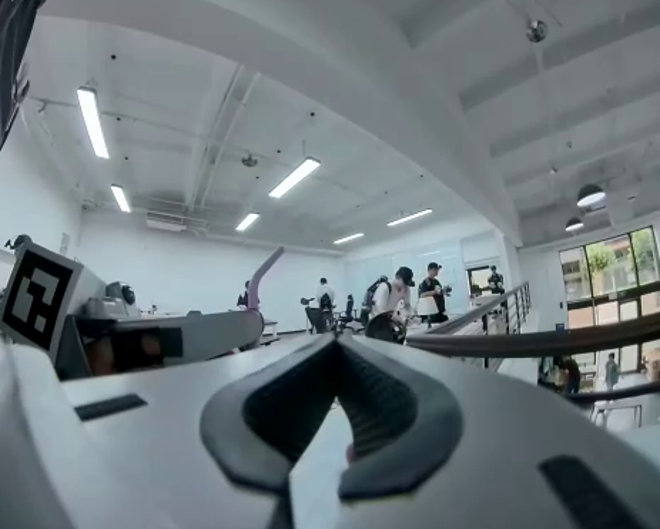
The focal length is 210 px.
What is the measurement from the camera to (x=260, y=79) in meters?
1.93

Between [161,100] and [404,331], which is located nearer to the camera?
[404,331]

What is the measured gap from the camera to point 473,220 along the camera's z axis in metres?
4.49

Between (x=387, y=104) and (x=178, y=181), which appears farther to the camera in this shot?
(x=178, y=181)

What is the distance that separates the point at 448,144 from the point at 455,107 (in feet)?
4.71

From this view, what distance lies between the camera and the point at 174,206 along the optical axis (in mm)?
4939

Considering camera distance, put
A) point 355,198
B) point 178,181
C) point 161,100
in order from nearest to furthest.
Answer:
point 161,100, point 178,181, point 355,198

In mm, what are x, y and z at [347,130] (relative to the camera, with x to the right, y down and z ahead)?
(250, -2060, 2924)

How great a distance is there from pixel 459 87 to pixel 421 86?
141.6cm

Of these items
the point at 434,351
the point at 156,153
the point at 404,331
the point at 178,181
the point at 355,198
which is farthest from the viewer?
the point at 355,198

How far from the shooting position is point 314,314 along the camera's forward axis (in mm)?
4378

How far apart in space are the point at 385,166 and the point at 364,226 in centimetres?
292.4

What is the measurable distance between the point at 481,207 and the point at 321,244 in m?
5.12

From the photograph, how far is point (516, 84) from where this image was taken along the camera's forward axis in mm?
1668

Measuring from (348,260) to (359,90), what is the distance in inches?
249.06

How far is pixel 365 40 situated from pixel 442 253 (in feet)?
16.59

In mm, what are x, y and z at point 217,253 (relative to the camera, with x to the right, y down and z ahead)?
(-3320, -273, 6018)

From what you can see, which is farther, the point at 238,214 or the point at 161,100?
the point at 238,214

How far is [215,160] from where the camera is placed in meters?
3.24

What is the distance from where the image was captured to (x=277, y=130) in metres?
2.87

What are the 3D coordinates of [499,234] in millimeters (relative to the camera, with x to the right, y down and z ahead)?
(3822, -570, 4042)

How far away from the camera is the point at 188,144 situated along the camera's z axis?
294.5cm

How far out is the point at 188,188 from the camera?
165.77 inches
